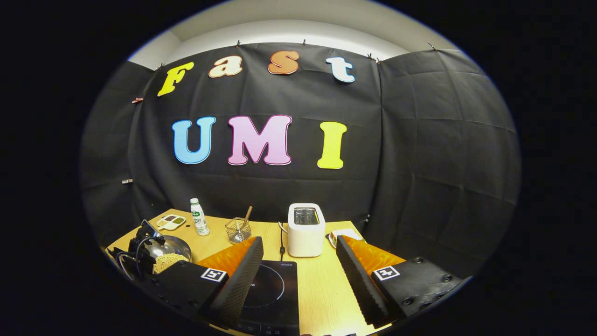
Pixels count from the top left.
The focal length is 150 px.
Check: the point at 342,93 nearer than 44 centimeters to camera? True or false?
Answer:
false
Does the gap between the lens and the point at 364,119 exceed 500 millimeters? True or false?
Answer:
true
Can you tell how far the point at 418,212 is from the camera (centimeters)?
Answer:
61.2
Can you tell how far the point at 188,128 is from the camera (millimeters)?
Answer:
697
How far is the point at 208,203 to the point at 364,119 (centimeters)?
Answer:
118.6
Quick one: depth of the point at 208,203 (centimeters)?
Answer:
81.2
